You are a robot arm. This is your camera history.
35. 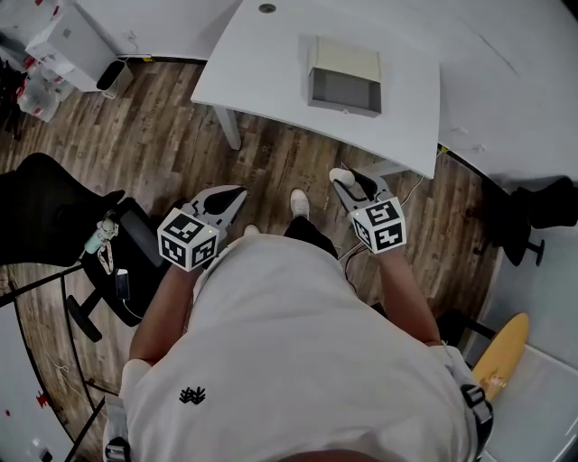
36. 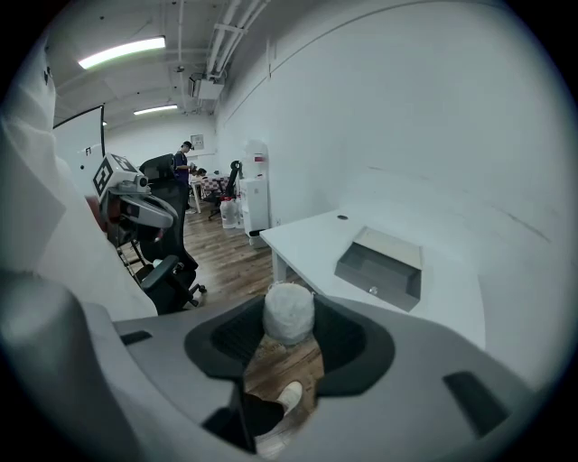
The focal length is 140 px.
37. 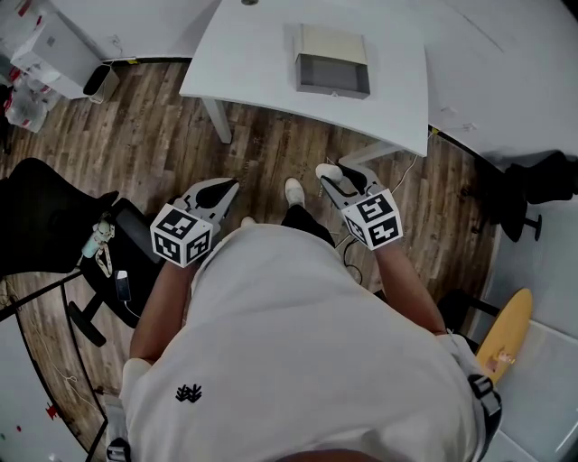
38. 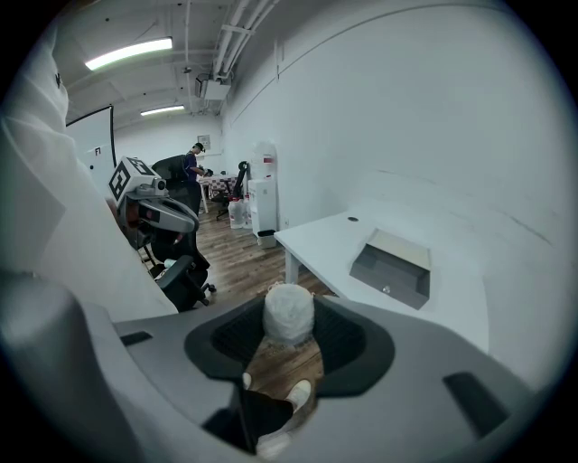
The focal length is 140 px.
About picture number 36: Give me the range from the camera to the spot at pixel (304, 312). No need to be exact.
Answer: about 0.09m
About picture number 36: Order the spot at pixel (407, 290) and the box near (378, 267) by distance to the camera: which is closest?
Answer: the spot at pixel (407, 290)
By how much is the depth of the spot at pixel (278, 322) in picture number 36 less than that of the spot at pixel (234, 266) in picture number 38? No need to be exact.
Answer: 1.35m
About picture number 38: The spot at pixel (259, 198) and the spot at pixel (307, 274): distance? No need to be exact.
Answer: about 1.02m
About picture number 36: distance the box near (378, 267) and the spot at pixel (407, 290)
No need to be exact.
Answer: about 0.12m
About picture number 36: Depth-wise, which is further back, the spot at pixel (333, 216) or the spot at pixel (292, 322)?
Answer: the spot at pixel (333, 216)
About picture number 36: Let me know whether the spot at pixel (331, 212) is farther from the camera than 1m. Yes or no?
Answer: no
